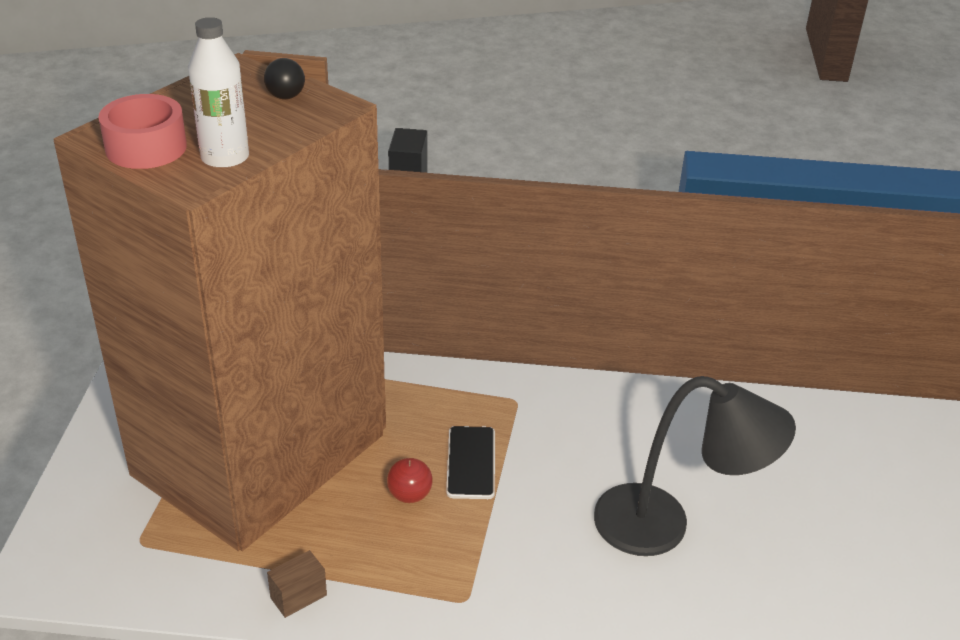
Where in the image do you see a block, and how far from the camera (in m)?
[297, 583], 1.608 m

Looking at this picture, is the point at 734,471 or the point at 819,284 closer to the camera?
the point at 734,471

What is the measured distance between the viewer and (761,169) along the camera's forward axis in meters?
2.787

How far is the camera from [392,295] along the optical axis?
2344 millimetres

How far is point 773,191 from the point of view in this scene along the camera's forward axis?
2.753 m

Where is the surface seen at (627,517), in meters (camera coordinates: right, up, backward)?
(0.222, -0.297, -1.772)

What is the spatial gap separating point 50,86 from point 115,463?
280.2cm

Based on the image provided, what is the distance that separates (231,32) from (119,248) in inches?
130.43

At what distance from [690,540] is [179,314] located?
82.0 centimetres

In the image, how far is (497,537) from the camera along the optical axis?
1758 millimetres

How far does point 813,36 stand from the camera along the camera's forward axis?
4639mm

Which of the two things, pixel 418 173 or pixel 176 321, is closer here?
pixel 176 321

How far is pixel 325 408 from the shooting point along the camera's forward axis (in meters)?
1.745

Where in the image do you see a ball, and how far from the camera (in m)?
[284,78], 1.522 m

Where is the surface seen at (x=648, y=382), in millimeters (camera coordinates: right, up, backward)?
(291, -108, -2038)

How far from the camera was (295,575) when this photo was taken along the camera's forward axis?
5.309ft

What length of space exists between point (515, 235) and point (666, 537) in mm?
712

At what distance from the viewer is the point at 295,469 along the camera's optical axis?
174.7 centimetres

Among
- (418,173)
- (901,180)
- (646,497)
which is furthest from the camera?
(901,180)
